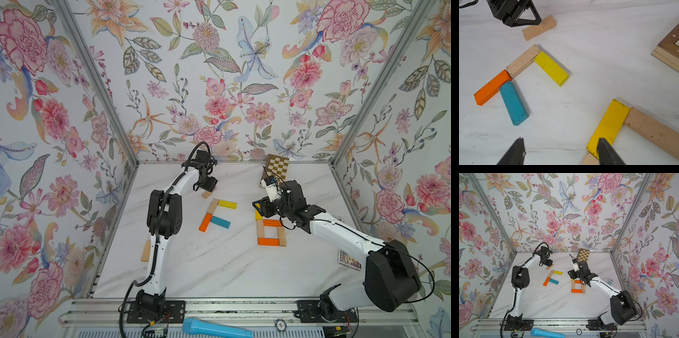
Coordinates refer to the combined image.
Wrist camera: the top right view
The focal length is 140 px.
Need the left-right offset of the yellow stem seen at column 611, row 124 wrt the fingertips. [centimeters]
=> Right 8.3 centimeters
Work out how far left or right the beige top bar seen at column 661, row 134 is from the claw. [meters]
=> Right 0.149 meters
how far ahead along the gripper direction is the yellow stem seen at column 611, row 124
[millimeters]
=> 99 millimeters
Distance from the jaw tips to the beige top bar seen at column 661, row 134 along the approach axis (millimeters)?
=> 77 millimeters
